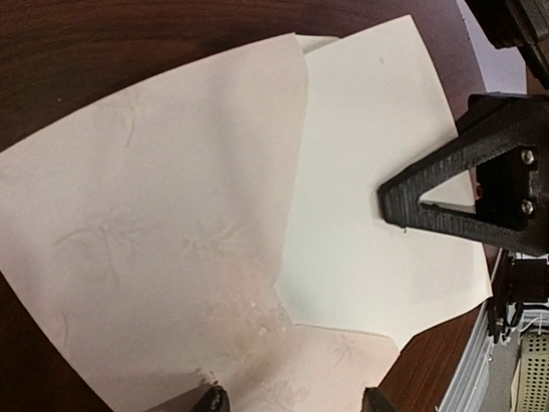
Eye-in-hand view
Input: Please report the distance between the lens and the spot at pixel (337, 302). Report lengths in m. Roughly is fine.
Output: 0.13
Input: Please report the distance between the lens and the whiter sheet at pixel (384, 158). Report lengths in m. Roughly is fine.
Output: 0.12
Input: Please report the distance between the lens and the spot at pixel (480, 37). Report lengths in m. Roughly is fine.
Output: 0.42
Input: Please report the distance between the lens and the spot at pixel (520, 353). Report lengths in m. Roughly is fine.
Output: 0.54
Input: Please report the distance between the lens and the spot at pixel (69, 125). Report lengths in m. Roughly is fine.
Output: 0.07
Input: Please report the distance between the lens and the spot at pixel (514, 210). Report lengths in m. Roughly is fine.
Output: 0.12
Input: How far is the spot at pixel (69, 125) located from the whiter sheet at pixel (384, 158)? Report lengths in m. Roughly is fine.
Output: 0.10
